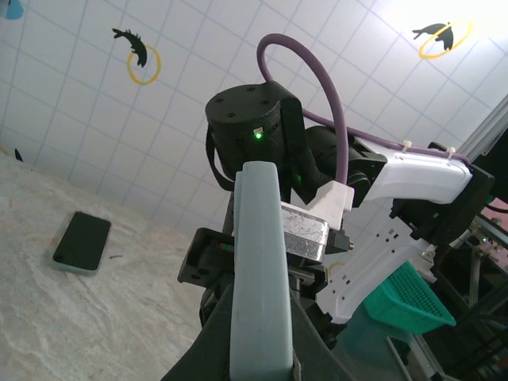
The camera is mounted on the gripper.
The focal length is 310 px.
* **the phone - width:** 0.070 m
* **the phone z-depth:** 0.520 m
